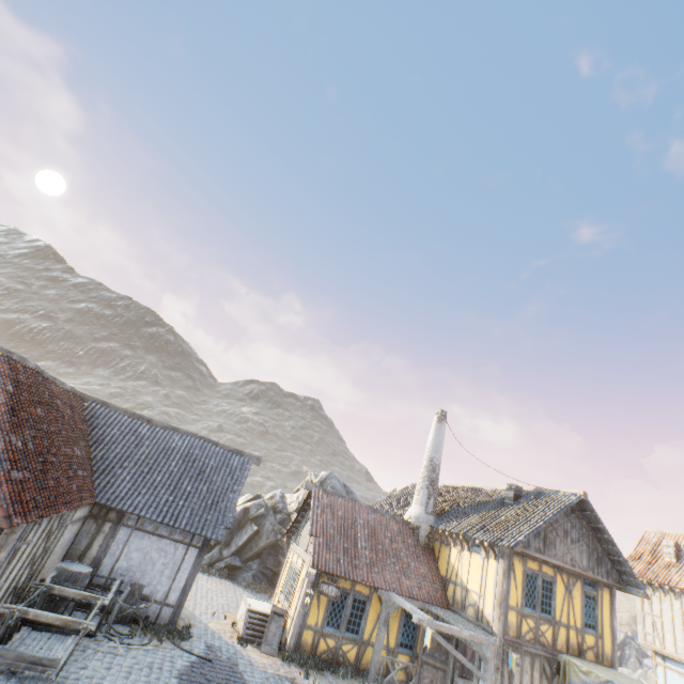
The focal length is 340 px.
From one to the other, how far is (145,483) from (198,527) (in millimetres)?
2492

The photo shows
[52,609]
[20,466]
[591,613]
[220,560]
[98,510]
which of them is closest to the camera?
[20,466]

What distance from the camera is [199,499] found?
1276 cm

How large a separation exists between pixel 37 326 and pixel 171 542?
92.8 meters

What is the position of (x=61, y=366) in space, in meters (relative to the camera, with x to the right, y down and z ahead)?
(-61.57, 5.28, 75.06)

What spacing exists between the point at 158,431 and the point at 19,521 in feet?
25.7

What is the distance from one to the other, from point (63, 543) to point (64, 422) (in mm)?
3589

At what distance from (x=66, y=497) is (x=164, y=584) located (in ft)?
16.6

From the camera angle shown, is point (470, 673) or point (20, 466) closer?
point (20, 466)

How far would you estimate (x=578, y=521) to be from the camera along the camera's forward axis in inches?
582

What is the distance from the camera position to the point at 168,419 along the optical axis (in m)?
70.9

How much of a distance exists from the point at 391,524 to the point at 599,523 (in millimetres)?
8903

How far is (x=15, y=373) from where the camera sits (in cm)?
882

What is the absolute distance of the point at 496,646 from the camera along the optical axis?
12.1 metres

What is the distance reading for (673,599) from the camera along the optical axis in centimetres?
1736

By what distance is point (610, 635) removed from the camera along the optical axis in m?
13.8

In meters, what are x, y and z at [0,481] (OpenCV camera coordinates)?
(-6.52, 2.67, 6.54)

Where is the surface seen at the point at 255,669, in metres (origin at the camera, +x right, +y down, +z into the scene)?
(-2.74, 10.42, 10.88)

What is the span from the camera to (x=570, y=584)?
1390 cm

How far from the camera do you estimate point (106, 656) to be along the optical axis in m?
8.95

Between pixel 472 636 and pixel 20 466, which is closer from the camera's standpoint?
pixel 20 466

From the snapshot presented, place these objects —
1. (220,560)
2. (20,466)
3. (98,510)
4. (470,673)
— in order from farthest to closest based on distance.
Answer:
(220,560) → (470,673) → (98,510) → (20,466)

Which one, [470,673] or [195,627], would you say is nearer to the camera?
[195,627]
